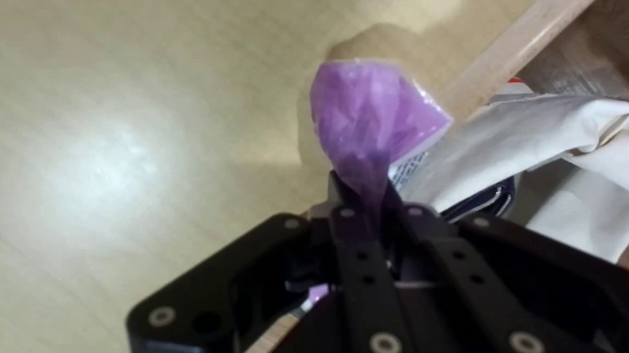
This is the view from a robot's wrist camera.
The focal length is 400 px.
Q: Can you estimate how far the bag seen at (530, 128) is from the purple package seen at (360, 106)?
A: 20.2 cm.
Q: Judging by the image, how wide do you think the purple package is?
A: 4.7 cm.
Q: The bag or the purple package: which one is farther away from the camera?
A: The bag.
